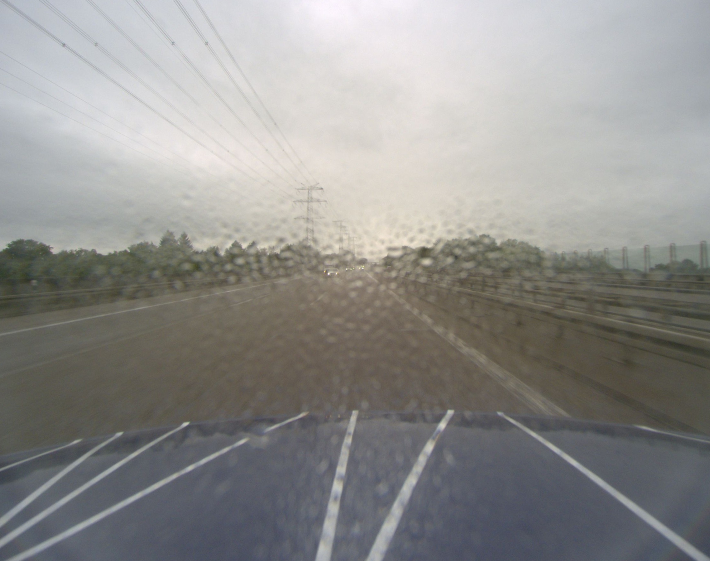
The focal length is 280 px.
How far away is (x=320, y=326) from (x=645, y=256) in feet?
103

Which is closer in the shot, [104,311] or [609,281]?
[104,311]

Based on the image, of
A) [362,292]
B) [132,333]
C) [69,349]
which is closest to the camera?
[69,349]

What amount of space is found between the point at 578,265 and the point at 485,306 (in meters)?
34.0

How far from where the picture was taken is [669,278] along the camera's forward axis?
22776 millimetres

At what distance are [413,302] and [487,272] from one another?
4590 centimetres

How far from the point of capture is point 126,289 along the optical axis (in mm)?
17367

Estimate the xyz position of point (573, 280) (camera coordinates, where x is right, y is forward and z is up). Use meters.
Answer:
(25.65, 33.12, 0.07)

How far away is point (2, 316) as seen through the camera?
443 inches

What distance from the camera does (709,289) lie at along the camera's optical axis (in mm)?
20183

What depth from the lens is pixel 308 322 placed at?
8756mm

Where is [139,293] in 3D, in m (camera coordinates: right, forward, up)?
(-14.92, 19.65, -0.90)

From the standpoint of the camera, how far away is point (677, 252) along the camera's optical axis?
22.2m

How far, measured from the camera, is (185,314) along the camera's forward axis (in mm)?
11368

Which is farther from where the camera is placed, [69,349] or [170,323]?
[170,323]

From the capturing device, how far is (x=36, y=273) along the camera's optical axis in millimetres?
73390

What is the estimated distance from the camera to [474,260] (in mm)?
62510

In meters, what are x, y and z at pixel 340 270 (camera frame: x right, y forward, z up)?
(-2.34, 46.21, 1.64)

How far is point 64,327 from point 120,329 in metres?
2.40

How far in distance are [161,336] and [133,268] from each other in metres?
58.9

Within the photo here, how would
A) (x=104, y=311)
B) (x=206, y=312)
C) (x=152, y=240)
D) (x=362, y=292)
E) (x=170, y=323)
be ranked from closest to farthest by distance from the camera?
(x=170, y=323) < (x=206, y=312) < (x=104, y=311) < (x=362, y=292) < (x=152, y=240)

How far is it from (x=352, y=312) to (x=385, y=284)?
14220 millimetres

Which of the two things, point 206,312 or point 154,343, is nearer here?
point 154,343
